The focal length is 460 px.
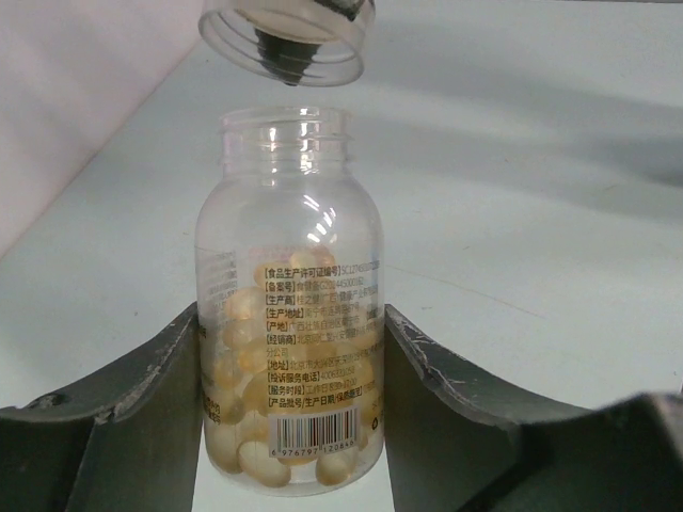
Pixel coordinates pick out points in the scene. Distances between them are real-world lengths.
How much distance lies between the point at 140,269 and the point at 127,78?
12.88 inches

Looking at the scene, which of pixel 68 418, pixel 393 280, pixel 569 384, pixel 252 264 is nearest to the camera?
pixel 68 418

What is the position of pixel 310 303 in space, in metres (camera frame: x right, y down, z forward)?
(-0.007, 0.011, 0.104)

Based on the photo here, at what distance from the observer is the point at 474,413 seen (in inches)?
2.64

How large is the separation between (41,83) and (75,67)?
0.172 ft

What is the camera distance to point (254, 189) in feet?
0.356

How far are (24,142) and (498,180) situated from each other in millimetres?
565

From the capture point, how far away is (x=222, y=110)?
2.051 feet

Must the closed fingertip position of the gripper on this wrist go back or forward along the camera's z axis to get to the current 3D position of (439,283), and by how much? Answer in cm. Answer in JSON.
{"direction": "forward", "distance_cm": 27.0}

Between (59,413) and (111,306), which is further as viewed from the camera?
(111,306)

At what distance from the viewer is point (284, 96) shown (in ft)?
2.008

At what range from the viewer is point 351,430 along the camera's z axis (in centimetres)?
11.0

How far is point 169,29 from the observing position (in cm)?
68.8

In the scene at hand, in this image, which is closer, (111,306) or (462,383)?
(462,383)

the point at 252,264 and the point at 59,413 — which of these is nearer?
the point at 59,413

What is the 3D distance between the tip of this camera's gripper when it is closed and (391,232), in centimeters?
32.0

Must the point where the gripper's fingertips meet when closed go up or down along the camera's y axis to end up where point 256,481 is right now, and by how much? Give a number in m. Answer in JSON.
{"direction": "down", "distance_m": 0.034}

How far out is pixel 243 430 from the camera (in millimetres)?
107

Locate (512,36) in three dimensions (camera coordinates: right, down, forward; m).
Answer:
(0.210, -0.271, 0.582)

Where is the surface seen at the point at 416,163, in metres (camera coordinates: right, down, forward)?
(0.079, -0.099, 0.500)

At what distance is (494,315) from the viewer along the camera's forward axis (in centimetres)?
39.3

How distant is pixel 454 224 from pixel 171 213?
0.324 meters

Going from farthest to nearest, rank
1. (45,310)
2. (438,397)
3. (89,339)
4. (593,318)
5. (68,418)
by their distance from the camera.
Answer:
(45,310) → (89,339) → (593,318) → (438,397) → (68,418)

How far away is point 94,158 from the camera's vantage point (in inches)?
24.80

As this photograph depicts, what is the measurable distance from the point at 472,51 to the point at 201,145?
1.191 feet

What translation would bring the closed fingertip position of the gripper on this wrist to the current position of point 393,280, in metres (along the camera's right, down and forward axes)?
(0.061, 0.003, 0.280)
